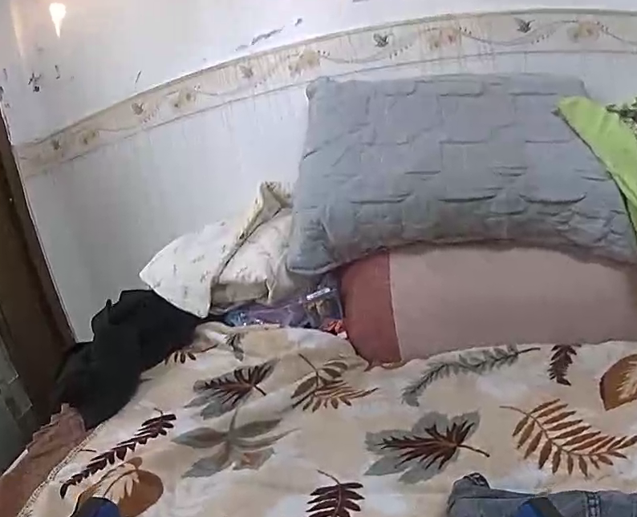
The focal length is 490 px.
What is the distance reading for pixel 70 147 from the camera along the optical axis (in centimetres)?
123.0

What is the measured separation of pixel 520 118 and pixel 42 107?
121.6 centimetres

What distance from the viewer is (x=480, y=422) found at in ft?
1.94

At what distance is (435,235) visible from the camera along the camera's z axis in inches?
31.20

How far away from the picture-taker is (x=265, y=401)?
0.69 m

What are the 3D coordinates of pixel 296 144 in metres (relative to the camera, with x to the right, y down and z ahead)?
(-0.048, -0.258, 1.087)

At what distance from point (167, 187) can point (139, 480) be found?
2.657ft

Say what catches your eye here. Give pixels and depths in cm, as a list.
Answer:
- leaf-print blanket (286, 456): 58.7 cm

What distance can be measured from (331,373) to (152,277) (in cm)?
41.9

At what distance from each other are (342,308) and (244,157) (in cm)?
46.4

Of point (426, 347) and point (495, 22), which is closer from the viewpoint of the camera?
point (426, 347)

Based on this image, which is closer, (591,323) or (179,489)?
(179,489)

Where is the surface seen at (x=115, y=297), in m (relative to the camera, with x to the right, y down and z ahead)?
(-0.588, 0.095, 1.341)

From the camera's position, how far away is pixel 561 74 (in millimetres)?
894

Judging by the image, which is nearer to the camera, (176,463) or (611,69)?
(176,463)

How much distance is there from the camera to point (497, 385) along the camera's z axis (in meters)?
0.66

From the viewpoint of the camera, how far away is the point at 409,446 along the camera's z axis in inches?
22.53

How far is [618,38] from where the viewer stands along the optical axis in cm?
83.7
